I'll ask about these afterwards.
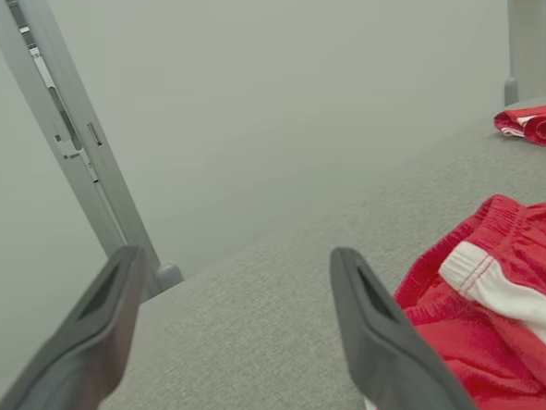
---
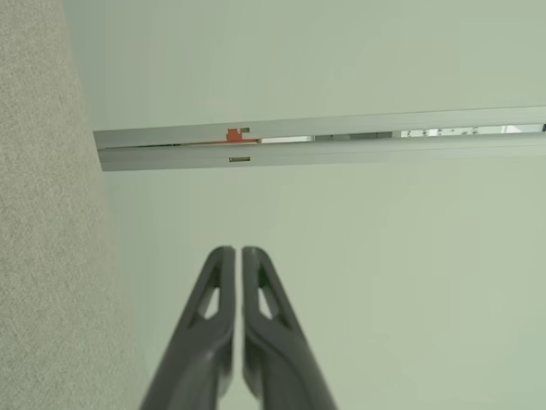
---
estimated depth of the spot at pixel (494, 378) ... 1.045 meters
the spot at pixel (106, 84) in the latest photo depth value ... 0.708 meters
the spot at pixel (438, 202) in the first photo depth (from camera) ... 0.446 meters
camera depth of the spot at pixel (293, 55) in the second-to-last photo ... 0.822 meters
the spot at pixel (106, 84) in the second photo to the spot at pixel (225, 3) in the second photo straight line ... 0.223 meters
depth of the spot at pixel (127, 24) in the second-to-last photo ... 0.660 meters
